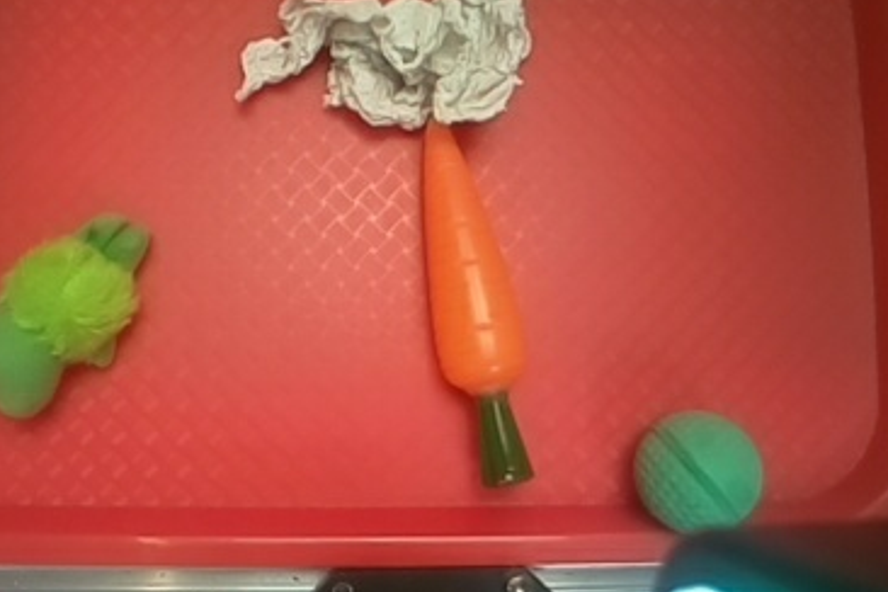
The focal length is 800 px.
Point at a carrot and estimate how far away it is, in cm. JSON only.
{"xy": [474, 282], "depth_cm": 26.1}
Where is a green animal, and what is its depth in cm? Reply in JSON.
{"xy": [57, 316], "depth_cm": 24.8}
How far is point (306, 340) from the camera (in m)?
0.281
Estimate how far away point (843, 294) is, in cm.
28.9
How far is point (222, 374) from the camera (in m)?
0.280
